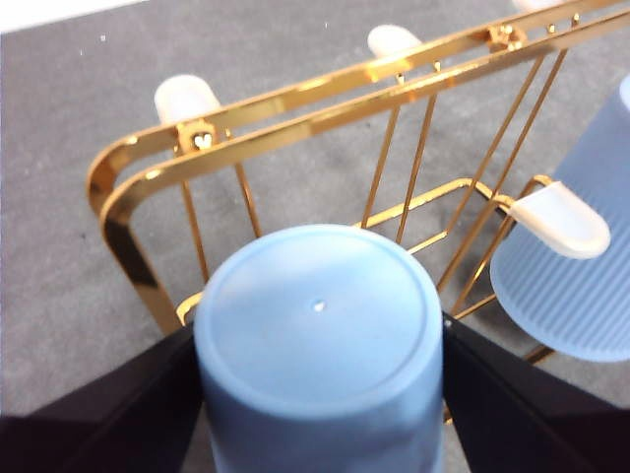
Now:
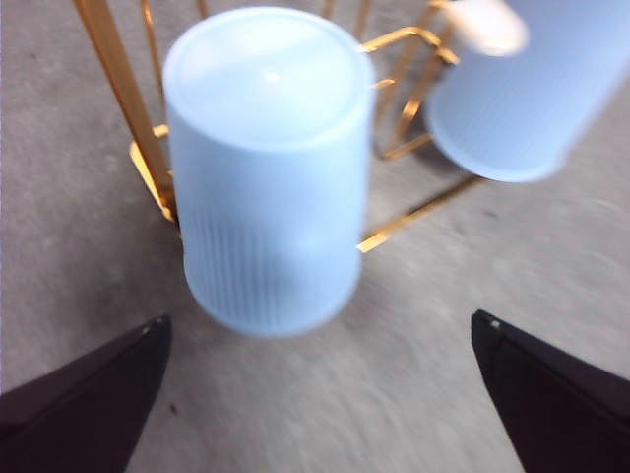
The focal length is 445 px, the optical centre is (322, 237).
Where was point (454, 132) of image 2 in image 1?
[526, 301]
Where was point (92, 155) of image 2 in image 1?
[130, 338]
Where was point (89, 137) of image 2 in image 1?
[129, 318]
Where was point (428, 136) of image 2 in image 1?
[491, 295]
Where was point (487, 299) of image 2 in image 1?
out of view
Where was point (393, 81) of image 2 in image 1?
[446, 233]
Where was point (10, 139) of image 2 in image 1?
[49, 324]
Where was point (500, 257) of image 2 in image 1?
hidden
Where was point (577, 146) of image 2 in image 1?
out of view
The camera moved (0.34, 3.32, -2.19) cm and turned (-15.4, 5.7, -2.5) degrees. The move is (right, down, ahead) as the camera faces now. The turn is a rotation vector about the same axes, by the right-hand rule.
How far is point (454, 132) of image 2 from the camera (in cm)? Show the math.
In image 1: (526, 301)
Lens distortion: small
With the camera's turn undone = (526, 301) rotated by (15.4, -5.7, 2.5) degrees = (473, 188)
Shift in y = 188 - 132 = 56 px
Pixels from centre = 188 - 237 = -49 px
Depth = (focal length * move down - pixels from centre * move ahead) / shift = (445 * 3.32 - (-49) * (-2.19)) / 56 = (1477.4 - 107.31) / 56 = 1370.09 / 56 = 24.5 cm
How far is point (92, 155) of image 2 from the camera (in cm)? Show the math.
In image 1: (130, 338)
Lens distortion: small
With the camera's turn undone = (130, 338) rotated by (15.4, -5.7, 2.5) degrees = (78, 209)
Shift in y = 209 - 155 = 54 px
Pixels from centre = 209 - 237 = -28 px
Depth = (focal length * move down - pixels from centre * move ahead) / shift = (445 * 3.32 - (-28) * (-2.19)) / 54 = (1477.4 - 61.32) / 54 = 1416.08 / 54 = 26.2 cm
